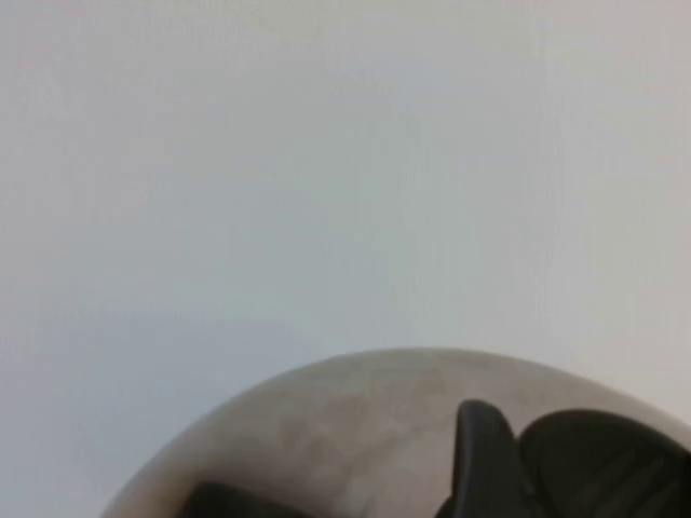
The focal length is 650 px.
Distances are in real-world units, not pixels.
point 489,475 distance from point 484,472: 0.001 m
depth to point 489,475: 0.090 m
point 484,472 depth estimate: 0.090 m
